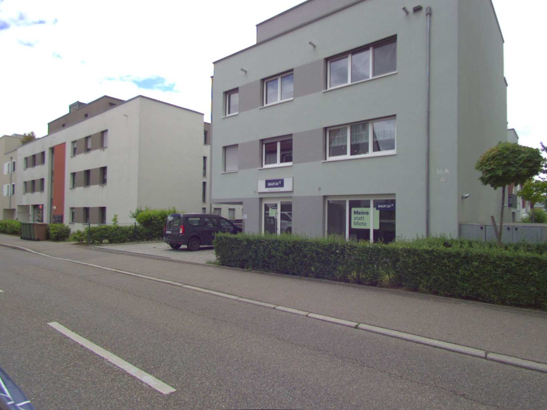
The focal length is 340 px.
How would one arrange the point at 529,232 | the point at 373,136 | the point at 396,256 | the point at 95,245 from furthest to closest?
the point at 95,245, the point at 373,136, the point at 529,232, the point at 396,256

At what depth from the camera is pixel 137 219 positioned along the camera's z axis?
19422 millimetres

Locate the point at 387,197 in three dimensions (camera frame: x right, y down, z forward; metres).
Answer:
(4.00, -0.24, 12.08)

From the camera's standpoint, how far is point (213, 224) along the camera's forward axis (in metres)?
16.0

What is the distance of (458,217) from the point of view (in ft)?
34.2

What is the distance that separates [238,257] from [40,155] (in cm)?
3623

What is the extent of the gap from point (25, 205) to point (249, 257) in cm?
4065

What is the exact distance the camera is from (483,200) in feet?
45.2

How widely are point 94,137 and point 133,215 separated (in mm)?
10943

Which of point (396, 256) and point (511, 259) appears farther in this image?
point (396, 256)

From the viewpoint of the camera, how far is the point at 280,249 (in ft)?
28.8

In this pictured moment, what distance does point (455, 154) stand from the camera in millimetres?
10500

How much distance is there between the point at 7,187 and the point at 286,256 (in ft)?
167

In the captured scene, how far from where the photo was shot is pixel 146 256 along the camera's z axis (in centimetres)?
1277

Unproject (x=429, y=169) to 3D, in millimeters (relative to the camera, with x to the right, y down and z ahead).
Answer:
(4938, -1084, 10908)

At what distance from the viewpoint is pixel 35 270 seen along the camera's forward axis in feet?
32.5

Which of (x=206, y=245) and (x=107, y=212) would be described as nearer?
(x=206, y=245)

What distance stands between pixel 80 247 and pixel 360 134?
13773mm

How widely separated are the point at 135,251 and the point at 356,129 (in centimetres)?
1047

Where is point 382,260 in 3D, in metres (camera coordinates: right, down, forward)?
(2.25, 1.11, 7.08)

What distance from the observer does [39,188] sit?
35.7 meters

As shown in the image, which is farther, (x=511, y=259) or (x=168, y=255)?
(x=168, y=255)

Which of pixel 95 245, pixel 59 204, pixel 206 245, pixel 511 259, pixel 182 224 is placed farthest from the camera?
pixel 59 204
